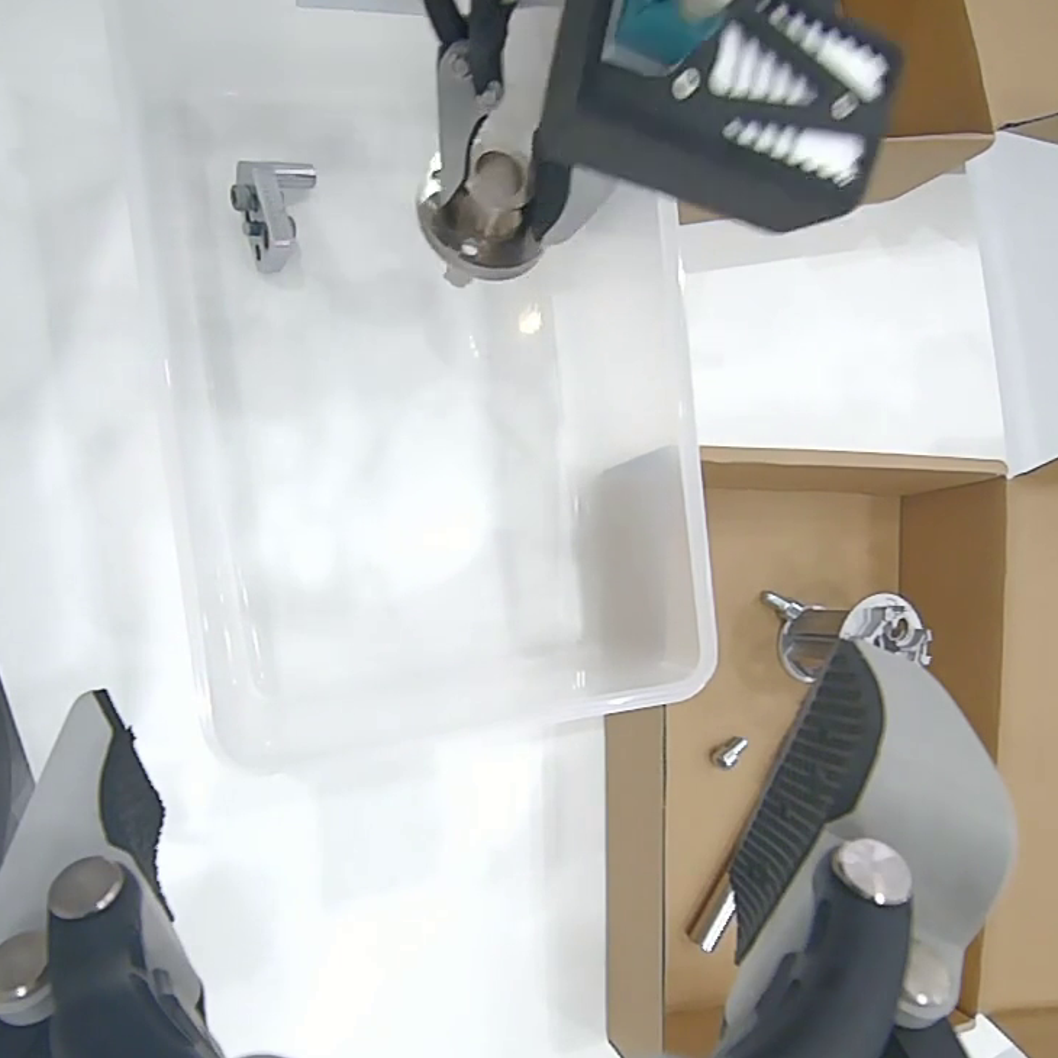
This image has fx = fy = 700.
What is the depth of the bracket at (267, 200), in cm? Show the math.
Actual size: about 4.5 cm
Opposite edges: (252, 256), (279, 163)
Size in the image = sqrt((279 - 252)^2 + (256 - 163)^2) = 97 px
Depth = focal length * actual size / size in the image = 700 * 4.5 / 97 = 32.5 cm
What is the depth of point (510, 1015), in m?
0.379
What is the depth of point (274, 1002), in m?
0.341
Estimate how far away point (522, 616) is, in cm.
36.2
